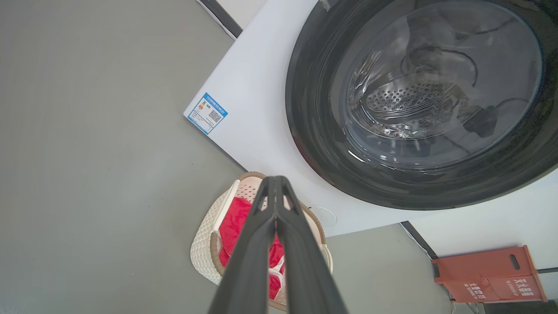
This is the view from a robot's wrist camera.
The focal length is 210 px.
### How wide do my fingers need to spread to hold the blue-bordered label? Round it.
7 cm

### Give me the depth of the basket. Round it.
38 cm

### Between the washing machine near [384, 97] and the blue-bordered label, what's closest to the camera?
the washing machine

